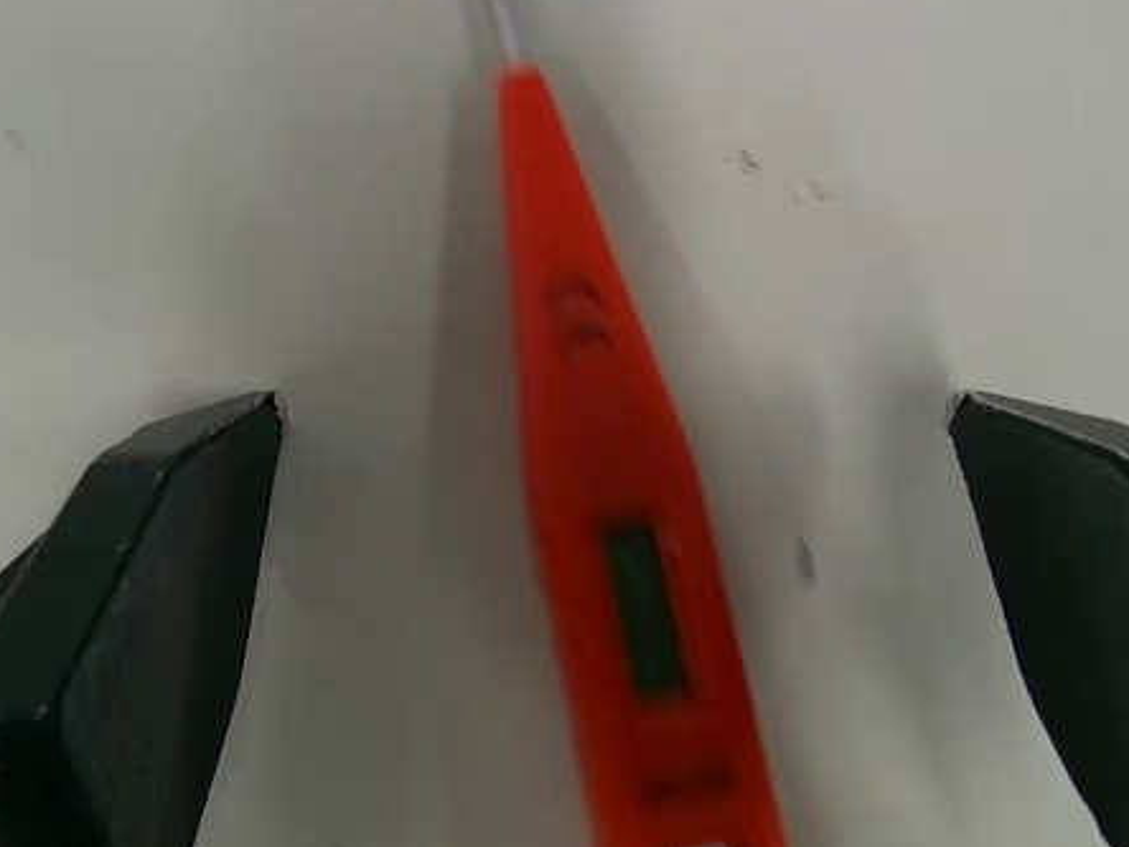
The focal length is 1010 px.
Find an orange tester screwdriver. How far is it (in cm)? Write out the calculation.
Pixel: (667, 731)
Edges: (525, 471), (681, 436)
Size in the image = sqrt((681 - 525)^2 + (471 - 436)^2) = 160 px
Real size ≈ 1.6 cm
Distance = focal length * real size / size in the image = 1010 * 1.6 / 160 = 10.1 cm
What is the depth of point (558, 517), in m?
0.10
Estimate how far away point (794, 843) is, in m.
0.10
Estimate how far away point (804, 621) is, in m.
0.10
